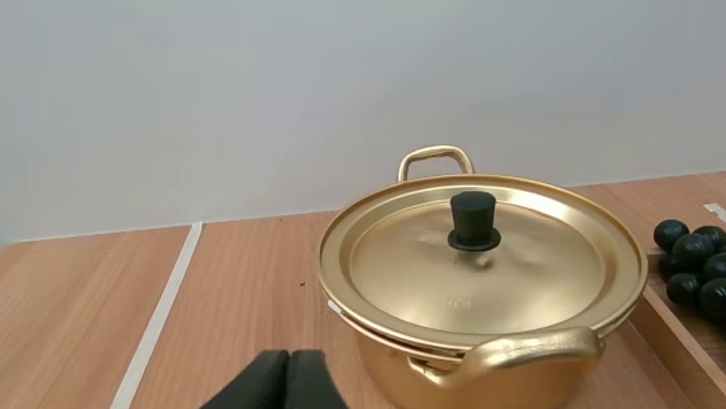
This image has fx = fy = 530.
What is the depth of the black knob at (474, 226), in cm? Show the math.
Real span ≈ 3.2 cm
Endpoints: (474, 191), (474, 252)
Apparent span = 252 − 191 = 61 px
Depth = focal length × real span / apparent span = 530 × 3.2 / 61 = 27.8 cm
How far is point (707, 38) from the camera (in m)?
0.42
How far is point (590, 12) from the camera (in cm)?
41.2
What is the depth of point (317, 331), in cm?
35.2
